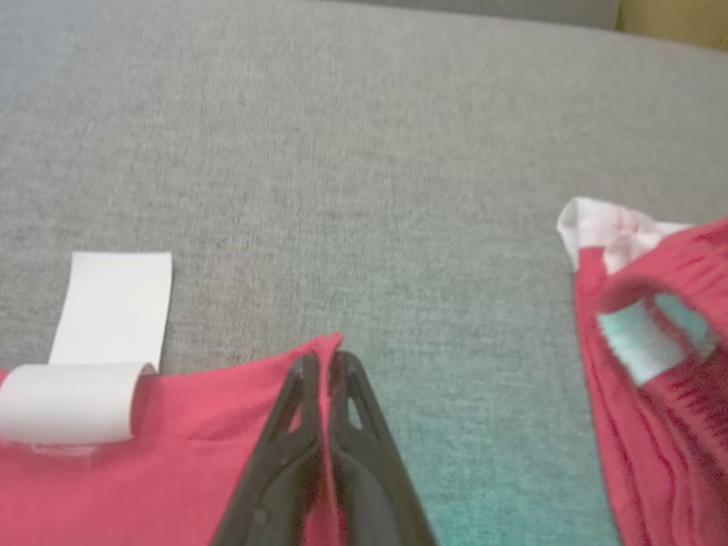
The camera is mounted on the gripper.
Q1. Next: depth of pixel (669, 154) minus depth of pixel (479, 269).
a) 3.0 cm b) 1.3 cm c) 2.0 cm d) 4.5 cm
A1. d) 4.5 cm

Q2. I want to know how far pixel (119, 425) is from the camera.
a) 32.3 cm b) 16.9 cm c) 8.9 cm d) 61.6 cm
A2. c) 8.9 cm

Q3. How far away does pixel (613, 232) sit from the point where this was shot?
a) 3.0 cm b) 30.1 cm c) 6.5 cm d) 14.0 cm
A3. d) 14.0 cm

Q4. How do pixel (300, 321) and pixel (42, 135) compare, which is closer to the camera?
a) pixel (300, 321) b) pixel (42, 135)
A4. a) pixel (300, 321)

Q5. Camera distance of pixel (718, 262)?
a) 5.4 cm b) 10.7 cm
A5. b) 10.7 cm

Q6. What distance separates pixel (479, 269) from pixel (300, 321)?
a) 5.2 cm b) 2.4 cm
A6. a) 5.2 cm

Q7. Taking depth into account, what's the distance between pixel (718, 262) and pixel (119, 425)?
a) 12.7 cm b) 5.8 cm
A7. a) 12.7 cm

